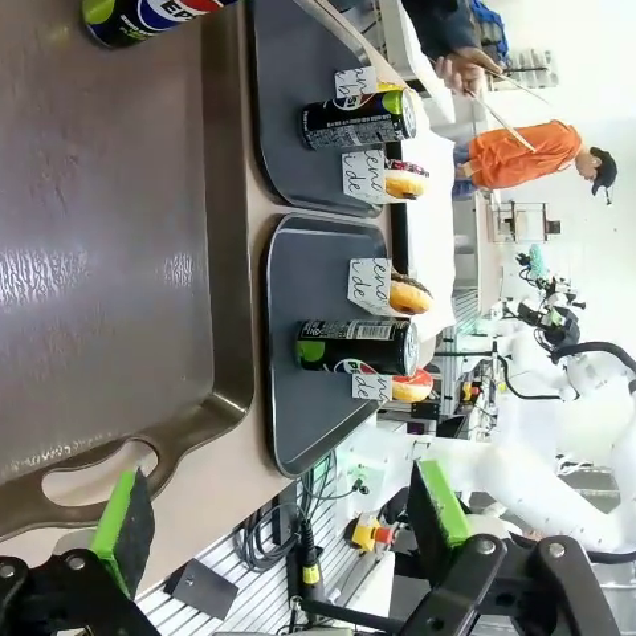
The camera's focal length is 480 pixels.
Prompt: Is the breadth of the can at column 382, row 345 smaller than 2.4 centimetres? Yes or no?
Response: No.

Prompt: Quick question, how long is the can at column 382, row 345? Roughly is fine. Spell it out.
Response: Twelve centimetres.

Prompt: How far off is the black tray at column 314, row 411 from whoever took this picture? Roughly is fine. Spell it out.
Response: Fifty-two centimetres.

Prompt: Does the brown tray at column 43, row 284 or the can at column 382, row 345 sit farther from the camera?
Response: The can.

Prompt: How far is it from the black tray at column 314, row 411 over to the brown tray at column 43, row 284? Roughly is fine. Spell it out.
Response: Thirty-five centimetres.

